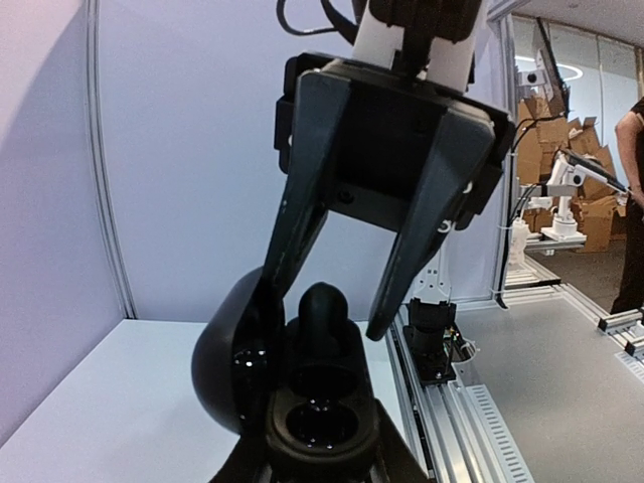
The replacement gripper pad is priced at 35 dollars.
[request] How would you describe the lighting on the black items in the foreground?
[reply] Dim, with small bright reflections.
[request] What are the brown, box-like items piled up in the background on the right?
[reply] They are cardboard boxes.
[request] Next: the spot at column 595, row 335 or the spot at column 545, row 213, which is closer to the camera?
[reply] The spot at column 595, row 335.
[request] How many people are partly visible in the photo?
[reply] One person is partly visible.
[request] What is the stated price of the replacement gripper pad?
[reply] The replacement gripper pad is priced at 35 dollars.
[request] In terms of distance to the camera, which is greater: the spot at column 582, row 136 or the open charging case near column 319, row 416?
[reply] The spot at column 582, row 136.
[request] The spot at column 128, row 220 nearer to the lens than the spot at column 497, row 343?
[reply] No.
